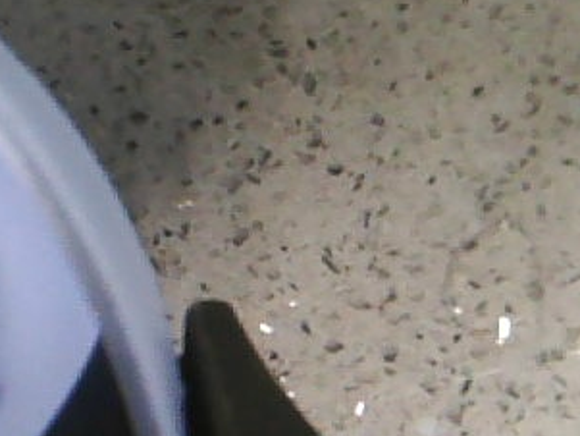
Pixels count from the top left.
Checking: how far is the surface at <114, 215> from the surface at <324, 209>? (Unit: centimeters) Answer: Approximately 4.1 cm.
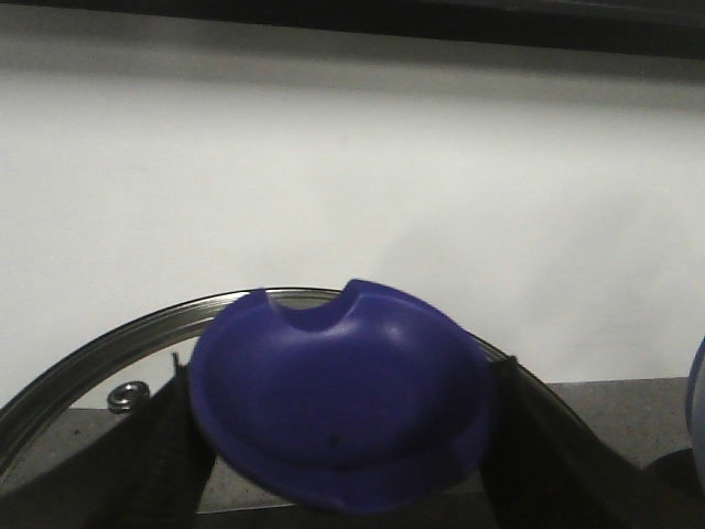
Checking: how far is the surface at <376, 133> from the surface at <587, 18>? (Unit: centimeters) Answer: Approximately 13.4 cm.
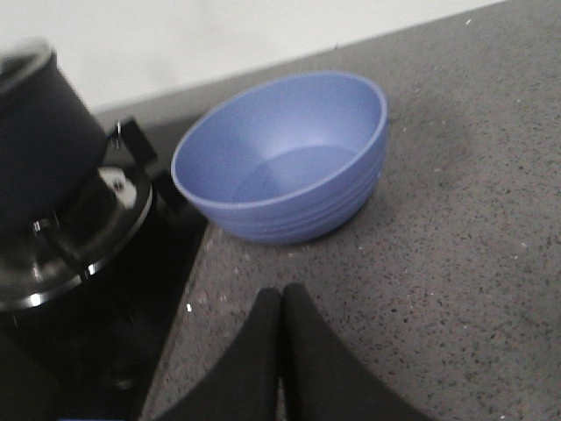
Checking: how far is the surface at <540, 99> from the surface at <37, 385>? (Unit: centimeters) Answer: Approximately 41.0 cm.
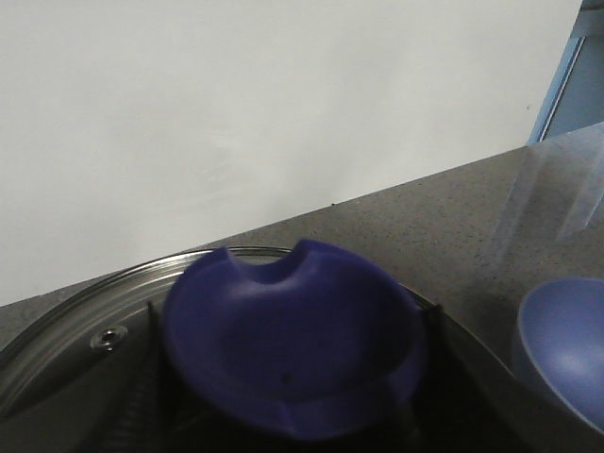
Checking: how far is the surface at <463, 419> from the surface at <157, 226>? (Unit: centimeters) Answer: Approximately 35.1 cm.
